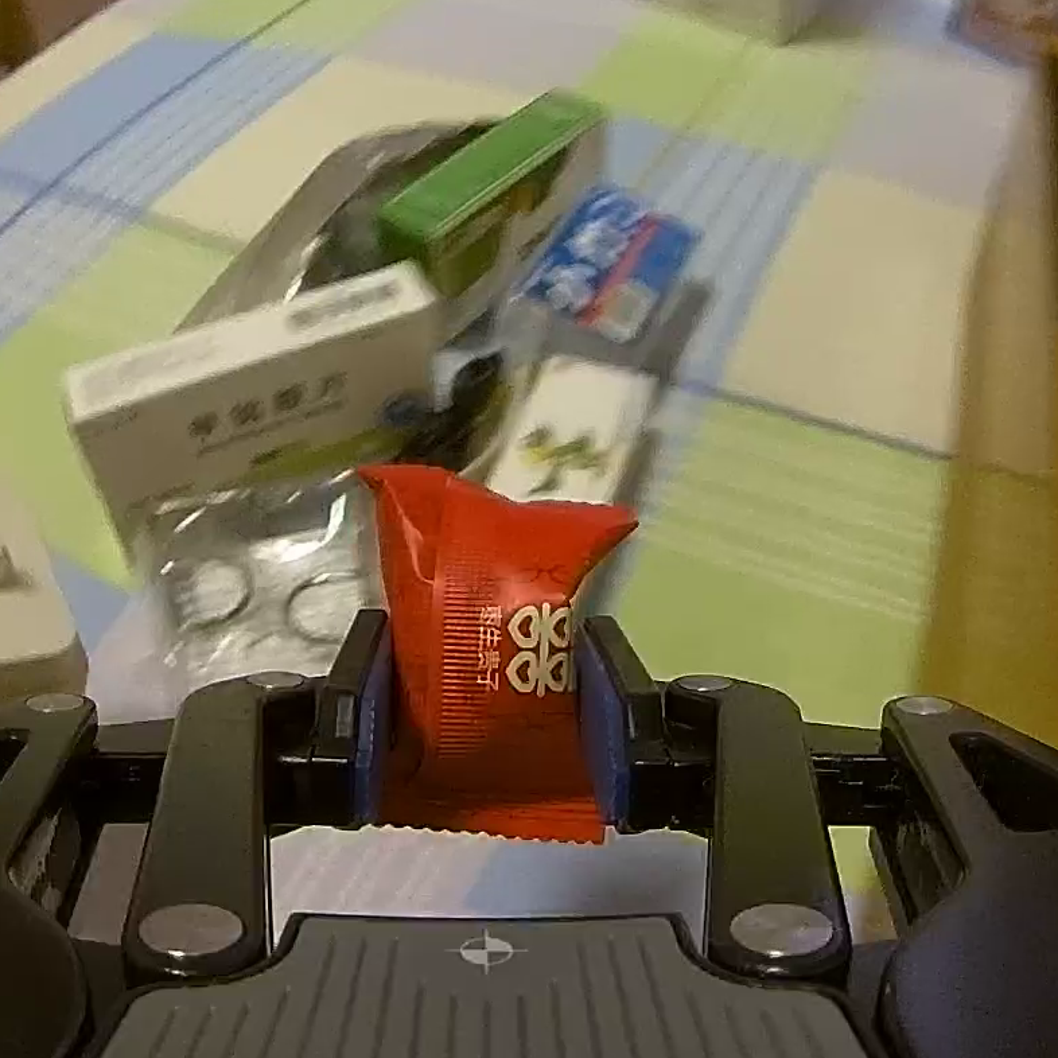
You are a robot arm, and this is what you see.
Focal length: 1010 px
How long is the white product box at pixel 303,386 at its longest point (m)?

0.121

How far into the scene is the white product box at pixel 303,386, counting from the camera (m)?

0.320

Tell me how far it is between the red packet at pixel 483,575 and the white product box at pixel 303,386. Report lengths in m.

0.194

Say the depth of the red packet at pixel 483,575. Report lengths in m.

0.137

